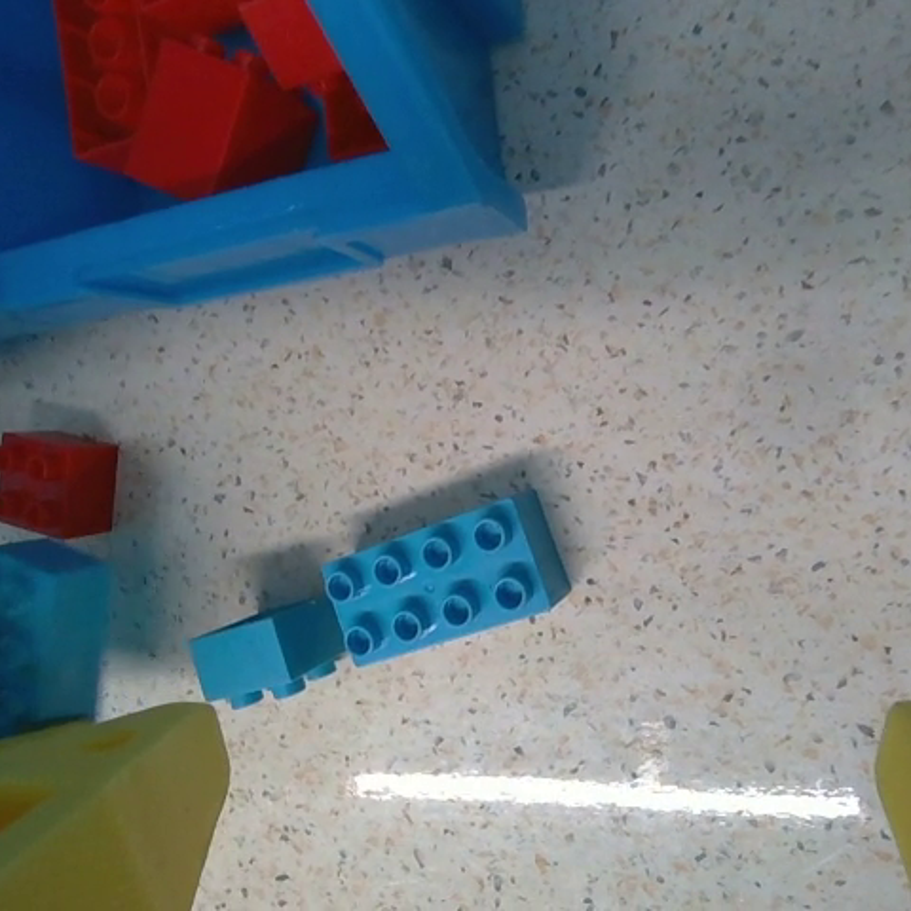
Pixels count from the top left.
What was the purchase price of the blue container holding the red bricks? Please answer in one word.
Unknown

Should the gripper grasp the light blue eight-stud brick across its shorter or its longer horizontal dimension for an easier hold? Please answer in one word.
Shorter

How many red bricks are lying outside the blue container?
One red brick

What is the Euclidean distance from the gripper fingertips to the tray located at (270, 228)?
13.5 cm

